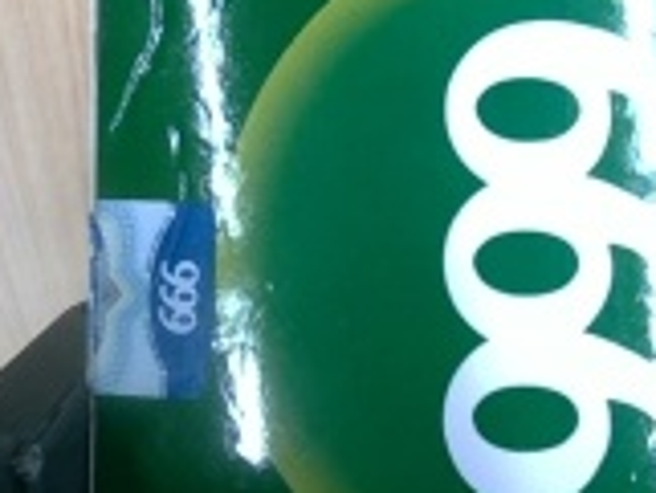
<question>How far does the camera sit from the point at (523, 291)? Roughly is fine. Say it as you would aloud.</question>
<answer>Seven centimetres.</answer>
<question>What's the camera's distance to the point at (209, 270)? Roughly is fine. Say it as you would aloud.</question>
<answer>Eight centimetres.</answer>
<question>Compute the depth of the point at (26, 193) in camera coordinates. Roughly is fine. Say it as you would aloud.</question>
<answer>Thirty-two centimetres.</answer>
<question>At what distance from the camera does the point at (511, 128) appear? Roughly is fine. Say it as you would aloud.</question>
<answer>Seven centimetres.</answer>
